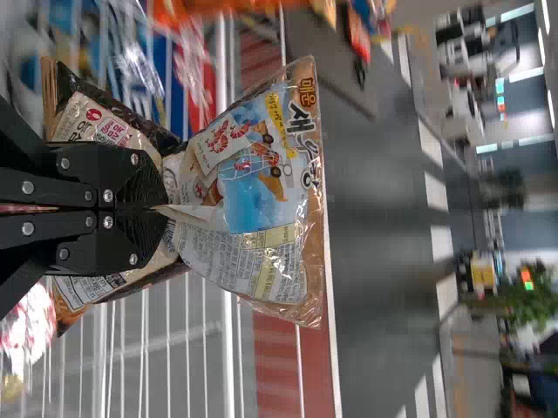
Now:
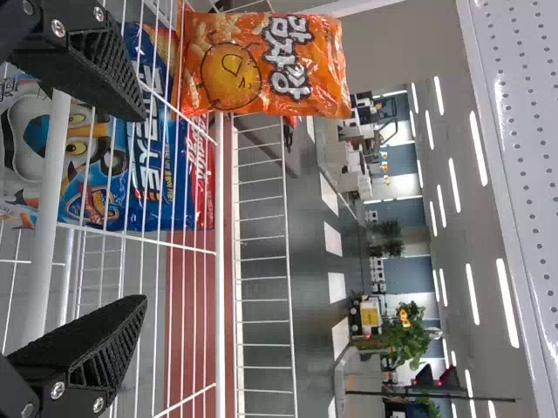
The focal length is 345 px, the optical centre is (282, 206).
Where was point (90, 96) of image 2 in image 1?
moved
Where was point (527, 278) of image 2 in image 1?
out of view
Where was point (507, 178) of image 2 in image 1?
out of view
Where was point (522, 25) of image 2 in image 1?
out of view
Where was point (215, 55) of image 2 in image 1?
out of view
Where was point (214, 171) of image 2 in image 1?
[214, 100]
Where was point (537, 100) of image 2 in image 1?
out of view
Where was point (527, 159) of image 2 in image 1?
out of view
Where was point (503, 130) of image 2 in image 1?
out of view
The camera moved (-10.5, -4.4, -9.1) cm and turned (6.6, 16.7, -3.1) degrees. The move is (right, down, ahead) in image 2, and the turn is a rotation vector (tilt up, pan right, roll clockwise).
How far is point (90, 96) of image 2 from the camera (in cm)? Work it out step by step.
Match in image 1: it moved, so can't triangulate
Depth ~ 12.9 cm
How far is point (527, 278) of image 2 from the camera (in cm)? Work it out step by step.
Match in image 1: out of view, so can't triangulate
Depth ~ 33.4 cm
